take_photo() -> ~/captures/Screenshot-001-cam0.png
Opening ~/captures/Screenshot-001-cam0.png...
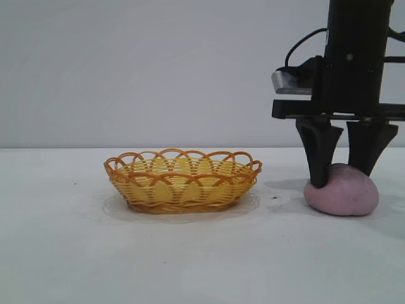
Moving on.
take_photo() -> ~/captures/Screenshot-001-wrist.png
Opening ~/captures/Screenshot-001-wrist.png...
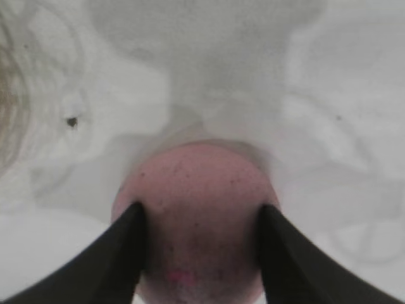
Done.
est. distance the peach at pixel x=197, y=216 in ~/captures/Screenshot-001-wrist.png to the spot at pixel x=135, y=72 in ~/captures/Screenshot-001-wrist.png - 2.3 inches
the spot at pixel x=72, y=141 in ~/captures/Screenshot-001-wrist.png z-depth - 5.3 inches
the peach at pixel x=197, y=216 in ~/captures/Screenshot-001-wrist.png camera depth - 4.4 inches
